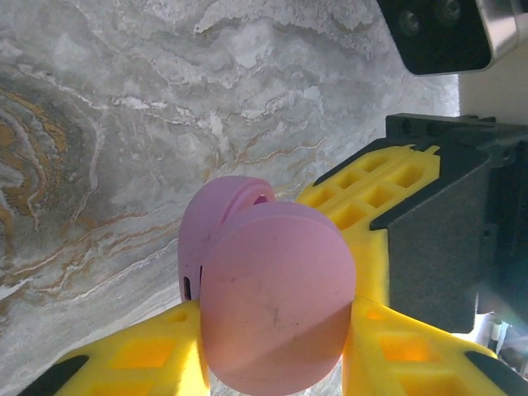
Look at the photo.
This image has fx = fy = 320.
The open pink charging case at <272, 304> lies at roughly 7.9 cm from the camera.
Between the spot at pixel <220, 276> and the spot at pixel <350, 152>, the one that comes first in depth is the spot at pixel <220, 276>.
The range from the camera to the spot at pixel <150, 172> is 11.2 cm.
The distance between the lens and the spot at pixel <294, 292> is 7.9 cm.
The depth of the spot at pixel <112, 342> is 6.8 cm.
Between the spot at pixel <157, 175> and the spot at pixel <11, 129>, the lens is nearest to the spot at pixel <11, 129>.
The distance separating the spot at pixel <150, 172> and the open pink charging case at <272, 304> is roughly 6.4 cm.
